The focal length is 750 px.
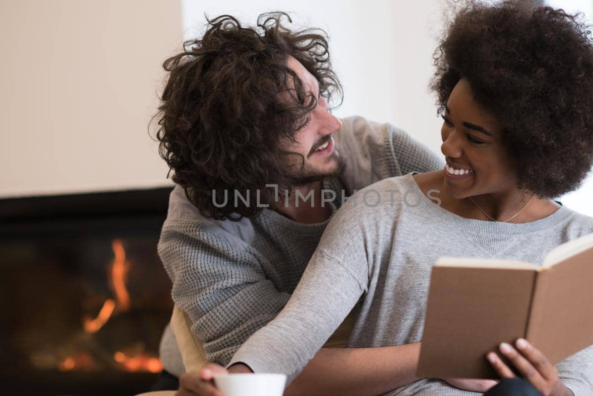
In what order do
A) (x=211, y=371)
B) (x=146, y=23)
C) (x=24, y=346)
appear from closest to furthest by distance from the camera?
(x=211, y=371), (x=146, y=23), (x=24, y=346)

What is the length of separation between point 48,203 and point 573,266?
186cm

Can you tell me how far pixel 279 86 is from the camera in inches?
57.2

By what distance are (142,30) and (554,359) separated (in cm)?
164

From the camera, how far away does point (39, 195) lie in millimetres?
2491

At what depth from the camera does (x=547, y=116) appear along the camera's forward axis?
1.26 m

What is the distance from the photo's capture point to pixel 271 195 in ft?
4.87

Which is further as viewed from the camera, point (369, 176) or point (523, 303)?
point (369, 176)

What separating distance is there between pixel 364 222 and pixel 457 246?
18 cm

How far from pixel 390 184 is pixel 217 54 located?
42cm

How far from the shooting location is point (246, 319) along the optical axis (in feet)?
4.61

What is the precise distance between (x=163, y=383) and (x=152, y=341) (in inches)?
32.1

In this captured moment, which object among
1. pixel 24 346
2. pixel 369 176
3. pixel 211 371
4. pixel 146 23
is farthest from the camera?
pixel 24 346

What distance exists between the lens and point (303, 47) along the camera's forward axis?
1619mm

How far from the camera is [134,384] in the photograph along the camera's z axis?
2.61 metres

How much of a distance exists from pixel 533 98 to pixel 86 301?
1.90m

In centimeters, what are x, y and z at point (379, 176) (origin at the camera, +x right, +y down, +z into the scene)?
(19, -5, 169)

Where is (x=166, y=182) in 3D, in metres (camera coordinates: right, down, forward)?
(-0.40, -0.05, 2.32)

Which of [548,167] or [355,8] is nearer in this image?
[548,167]

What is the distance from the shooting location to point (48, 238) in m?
2.66

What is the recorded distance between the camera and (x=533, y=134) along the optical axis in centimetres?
125

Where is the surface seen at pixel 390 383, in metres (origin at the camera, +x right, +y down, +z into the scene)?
(0.16, 0.32, 1.29)

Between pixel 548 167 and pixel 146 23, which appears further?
pixel 146 23
